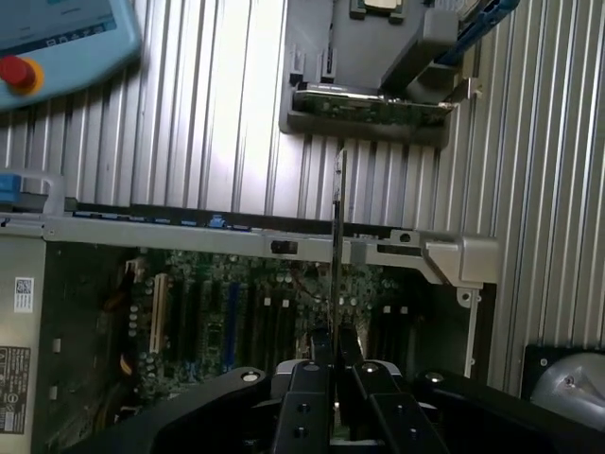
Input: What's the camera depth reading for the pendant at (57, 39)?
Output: 38.5 cm.
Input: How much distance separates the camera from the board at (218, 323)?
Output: 42.3 cm.
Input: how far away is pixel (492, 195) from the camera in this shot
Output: 45.4 cm.
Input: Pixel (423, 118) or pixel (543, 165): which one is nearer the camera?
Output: Pixel (423, 118).
